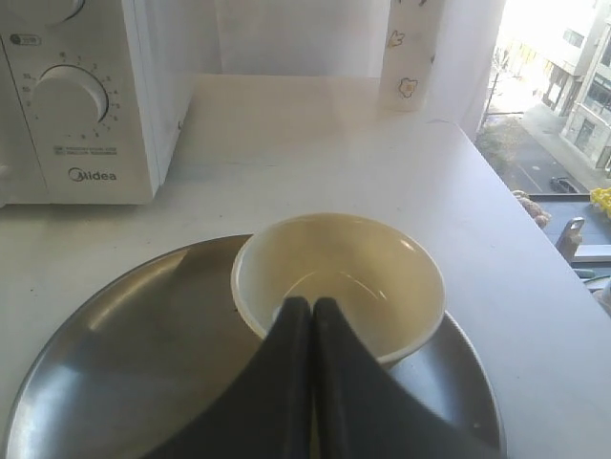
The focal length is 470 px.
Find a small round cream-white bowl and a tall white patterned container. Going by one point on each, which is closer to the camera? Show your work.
Small round cream-white bowl: at (340, 283), depth ≈ 31.8 cm
Tall white patterned container: at (412, 54), depth ≈ 56.2 cm
Compare the depths: 31.8 < 56.2
Closer: small round cream-white bowl
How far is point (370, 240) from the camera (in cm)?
30.9
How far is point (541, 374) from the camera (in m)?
0.287
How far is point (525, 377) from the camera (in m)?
0.285
